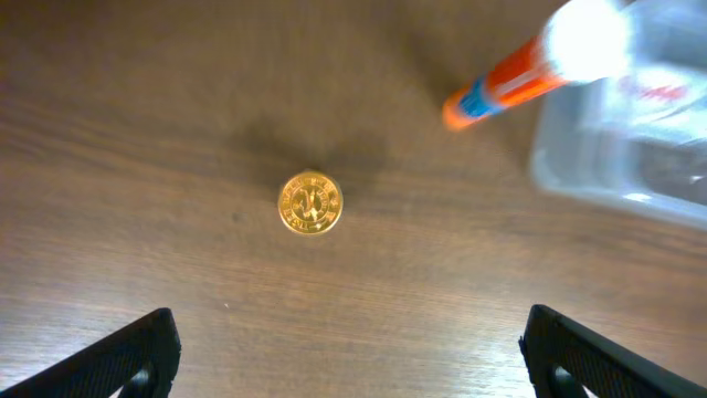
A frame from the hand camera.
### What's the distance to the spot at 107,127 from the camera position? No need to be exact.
10 inches

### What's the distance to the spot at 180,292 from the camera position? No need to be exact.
10 inches

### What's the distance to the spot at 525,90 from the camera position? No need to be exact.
7 inches

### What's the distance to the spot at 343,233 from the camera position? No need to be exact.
11 inches

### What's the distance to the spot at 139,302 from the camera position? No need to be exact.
10 inches

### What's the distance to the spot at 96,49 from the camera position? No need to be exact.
10 inches

